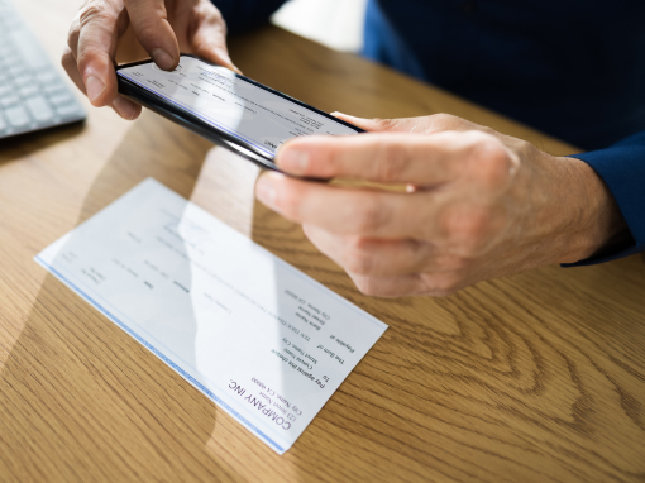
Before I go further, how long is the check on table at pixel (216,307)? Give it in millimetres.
159
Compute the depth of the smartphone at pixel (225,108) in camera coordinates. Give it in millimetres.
318
